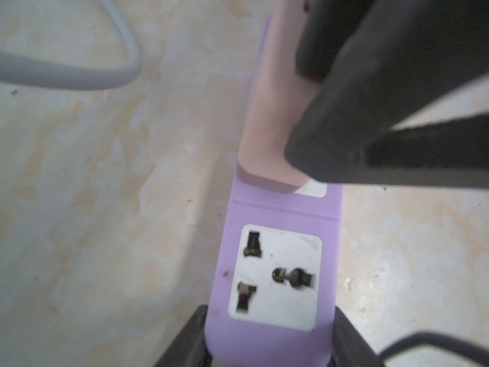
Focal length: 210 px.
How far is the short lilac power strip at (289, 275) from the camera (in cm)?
7.5
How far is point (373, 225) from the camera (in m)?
0.12
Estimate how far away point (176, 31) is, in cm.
13.2
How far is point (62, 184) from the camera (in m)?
0.10
